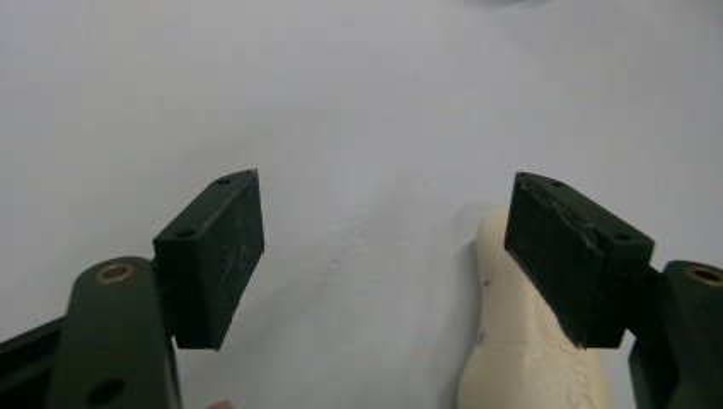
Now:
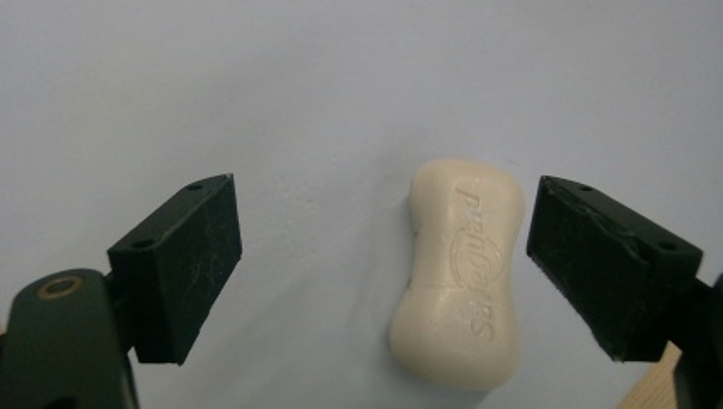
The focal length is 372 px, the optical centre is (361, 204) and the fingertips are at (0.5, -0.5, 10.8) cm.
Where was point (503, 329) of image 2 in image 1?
[602, 405]
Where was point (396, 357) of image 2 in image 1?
out of view
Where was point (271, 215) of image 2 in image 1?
[320, 246]
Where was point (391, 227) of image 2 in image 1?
[451, 275]
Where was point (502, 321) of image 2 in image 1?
[599, 395]
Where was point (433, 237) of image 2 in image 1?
[513, 285]
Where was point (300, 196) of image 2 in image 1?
[353, 230]
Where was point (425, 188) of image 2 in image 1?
[497, 234]
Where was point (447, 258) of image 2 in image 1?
[532, 310]
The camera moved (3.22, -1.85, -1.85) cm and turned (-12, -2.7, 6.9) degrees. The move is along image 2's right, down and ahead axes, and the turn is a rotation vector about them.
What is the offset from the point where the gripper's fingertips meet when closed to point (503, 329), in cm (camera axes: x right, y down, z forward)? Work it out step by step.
In image 1: (602, 405)
Lens distortion: small
Without the rotation = (602, 405) rotated by (12, 2.7, -6.9) degrees = (625, 289)
Parallax in x = 625 - 503 = 122 px
Pixels from centre = 625 - 361 = 264 px
Depth = (focal length * move right - pixels from centre * move ahead) / parallax = (372 * 3.22 - 264 * (-1.85)) / 122 = (1197.84 - (-488.4)) / 122 = 1686.24 / 122 = 13.8 cm
Right of the camera = (x - centre x) * depth / focal length = (503 - 361) * 13.8 / 372 = 5.3 cm
Down from the camera = (y - centre y) * depth / focal length = (329 - 204) * 13.8 / 372 = 4.6 cm
Offset = (right, down, depth) - fingertips = (5.3, 4.6, 13.8) - (0.5, -0.5, 10.8) = (4.8, 5.1, 3.0) cm
Is that point where the fingertips would close? no
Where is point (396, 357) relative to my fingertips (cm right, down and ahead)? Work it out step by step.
In image 1: out of view, so can't triangulate
Depth by eye ≈ 14.5 cm
Right of the camera = (x - centre x) * depth / focal length = (396 - 361) * 14.5 / 372 = 1.4 cm
Down from the camera = (y - centre y) * depth / focal length = (357 - 204) * 14.5 / 372 = 6.0 cm
Offset = (right, down, depth) - fingertips = (1.4, 6.0, 14.5) - (0.5, -0.5, 10.8) = (0.9, 6.5, 3.7) cm
Is that point where the fingertips would close? no
